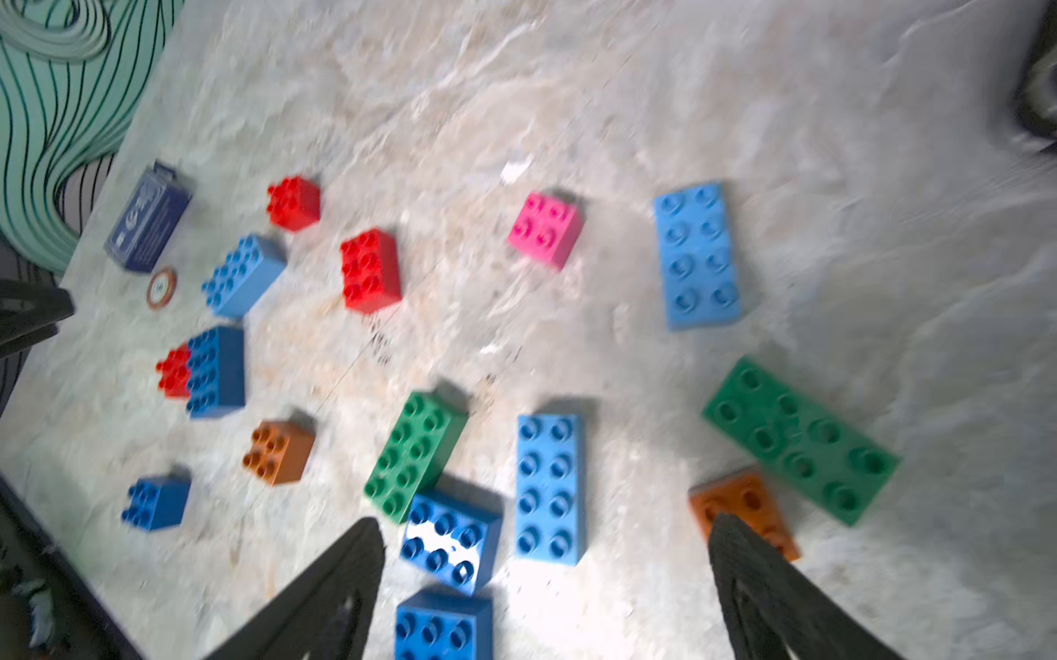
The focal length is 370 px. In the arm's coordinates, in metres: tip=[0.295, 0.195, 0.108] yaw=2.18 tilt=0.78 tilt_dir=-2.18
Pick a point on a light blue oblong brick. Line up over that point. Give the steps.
Light blue oblong brick: pixel (549, 489)
Going straight down, the gripper lands at: (603, 485)
Offset right in the image ≈ -0.023 m
Offset up in the image ≈ 0.000 m
Image right, in the arm's axes = (cos(yaw), sin(yaw)) = (cos(2.18), sin(2.18)) = (-0.572, 0.820)
Image up, in the arm's axes = (-sin(yaw), cos(yaw)) = (-0.820, -0.572)
Move = offset right * image right + offset up * image up = -0.023 * (-0.572, 0.820) + 0.000 * (-0.820, -0.572) = (0.013, -0.019) m
Goal = tip + move = (0.295, 0.195) + (0.013, -0.019) = (0.308, 0.176) m
Distance to move = sqrt(0.013^2 + (-0.019)^2) = 0.023 m
Lined up already (within 0.02 m)? 0.023 >= 0.02, so no
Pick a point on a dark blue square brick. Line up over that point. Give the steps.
Dark blue square brick: pixel (448, 537)
Going straight down, the gripper lands at: (603, 485)
Offset right in the image ≈ -0.080 m
Offset up in the image ≈ -0.025 m
Image right, in the arm's axes = (cos(yaw), sin(yaw)) = (cos(2.18), sin(2.18)) = (-0.572, 0.820)
Image up, in the arm's axes = (-sin(yaw), cos(yaw)) = (-0.820, -0.572)
Move = offset right * image right + offset up * image up = -0.080 * (-0.572, 0.820) + (-0.025) * (-0.820, -0.572) = (0.066, -0.051) m
Goal = tip + move = (0.295, 0.195) + (0.066, -0.051) = (0.361, 0.144) m
Distance to move = sqrt(0.066^2 + (-0.051)^2) = 0.083 m
Lined up already (within 0.02 m)? 0.083 >= 0.02, so no
